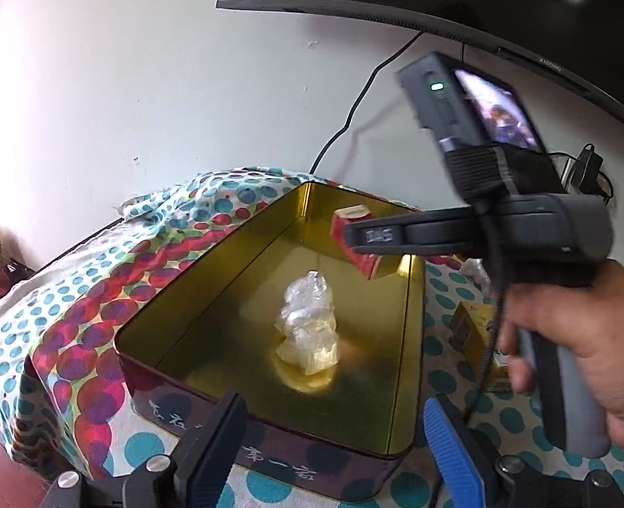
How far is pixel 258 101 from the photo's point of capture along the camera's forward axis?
53.7 cm

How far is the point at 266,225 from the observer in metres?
0.334

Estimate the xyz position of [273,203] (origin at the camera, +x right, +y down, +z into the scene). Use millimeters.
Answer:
(-39, -51, 333)

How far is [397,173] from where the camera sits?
1.717ft

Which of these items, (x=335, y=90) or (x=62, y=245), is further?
(x=62, y=245)

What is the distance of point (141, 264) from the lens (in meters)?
0.293

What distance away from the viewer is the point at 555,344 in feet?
0.375

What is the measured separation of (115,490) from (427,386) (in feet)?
0.703

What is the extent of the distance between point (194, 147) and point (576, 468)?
0.727 m

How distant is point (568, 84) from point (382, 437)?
48.0cm

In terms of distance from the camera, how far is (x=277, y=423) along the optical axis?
4.79 inches

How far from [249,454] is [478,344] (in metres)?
0.196

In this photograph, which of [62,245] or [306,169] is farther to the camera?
[62,245]

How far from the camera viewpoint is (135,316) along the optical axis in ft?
0.522

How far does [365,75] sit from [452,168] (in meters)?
0.426

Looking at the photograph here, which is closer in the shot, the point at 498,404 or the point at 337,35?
the point at 498,404

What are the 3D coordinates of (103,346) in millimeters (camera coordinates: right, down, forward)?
(-153, 60, 199)

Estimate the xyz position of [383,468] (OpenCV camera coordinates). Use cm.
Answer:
(2.9, 8.8, 11.5)

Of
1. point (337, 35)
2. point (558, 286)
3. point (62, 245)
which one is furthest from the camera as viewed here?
point (62, 245)

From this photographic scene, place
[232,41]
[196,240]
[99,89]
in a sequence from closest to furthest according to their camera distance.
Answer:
[196,240] → [232,41] → [99,89]

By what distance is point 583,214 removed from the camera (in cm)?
9.2

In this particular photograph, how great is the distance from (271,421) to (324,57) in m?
0.530

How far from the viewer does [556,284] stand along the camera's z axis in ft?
0.347
